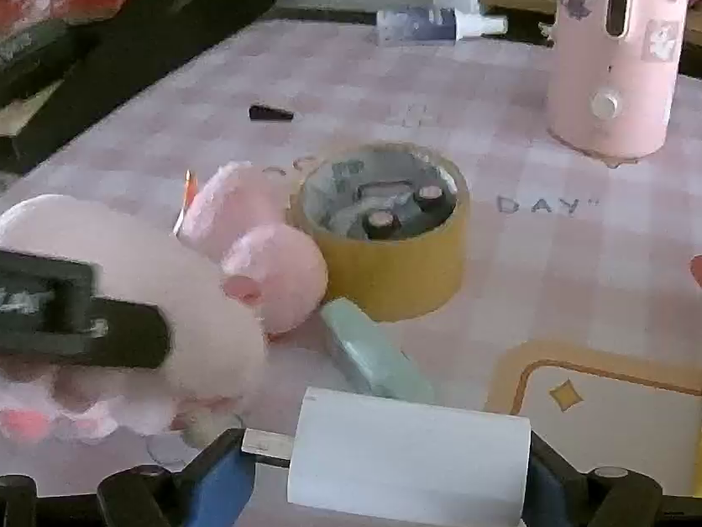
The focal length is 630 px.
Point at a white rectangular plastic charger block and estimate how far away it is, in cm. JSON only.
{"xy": [410, 466], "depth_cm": 10.8}
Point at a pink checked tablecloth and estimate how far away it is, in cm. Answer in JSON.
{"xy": [567, 257], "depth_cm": 30.9}
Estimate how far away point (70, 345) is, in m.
0.126
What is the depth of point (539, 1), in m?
0.529
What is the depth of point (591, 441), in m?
0.227
